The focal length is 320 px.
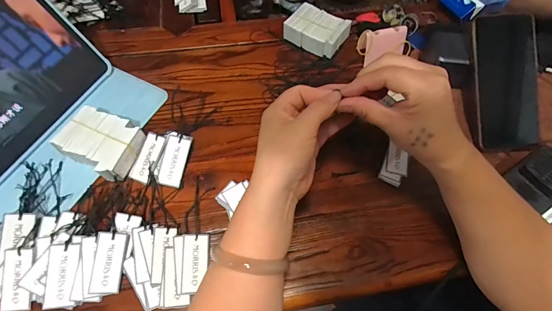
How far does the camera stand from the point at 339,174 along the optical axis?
37.4 centimetres

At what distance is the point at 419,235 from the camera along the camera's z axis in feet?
1.101

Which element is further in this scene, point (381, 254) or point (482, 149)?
point (482, 149)

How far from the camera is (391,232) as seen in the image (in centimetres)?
34.1

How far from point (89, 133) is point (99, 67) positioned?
11.7 centimetres

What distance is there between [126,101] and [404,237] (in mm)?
375

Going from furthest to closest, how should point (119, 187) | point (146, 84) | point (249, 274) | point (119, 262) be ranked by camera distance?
1. point (146, 84)
2. point (119, 187)
3. point (119, 262)
4. point (249, 274)

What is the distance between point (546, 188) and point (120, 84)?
514mm

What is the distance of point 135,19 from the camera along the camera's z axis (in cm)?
50.8

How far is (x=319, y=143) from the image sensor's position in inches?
12.86

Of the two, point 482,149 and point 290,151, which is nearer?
point 290,151

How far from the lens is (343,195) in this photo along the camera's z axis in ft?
1.195

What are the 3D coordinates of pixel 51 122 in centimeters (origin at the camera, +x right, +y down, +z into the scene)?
(-26.6, -3.8, 39.3)

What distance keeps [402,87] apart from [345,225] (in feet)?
0.527

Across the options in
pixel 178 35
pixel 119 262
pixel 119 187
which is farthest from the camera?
pixel 178 35

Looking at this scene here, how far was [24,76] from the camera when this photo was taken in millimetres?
373

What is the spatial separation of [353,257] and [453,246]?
0.351 feet

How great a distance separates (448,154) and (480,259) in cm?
11.3

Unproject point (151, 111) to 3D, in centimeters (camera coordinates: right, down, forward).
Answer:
(-15.7, -5.5, 41.8)

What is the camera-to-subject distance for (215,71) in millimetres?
457

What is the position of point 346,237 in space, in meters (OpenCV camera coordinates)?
(0.077, 0.089, 0.337)

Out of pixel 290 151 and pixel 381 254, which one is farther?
pixel 381 254

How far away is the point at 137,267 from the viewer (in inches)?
12.26
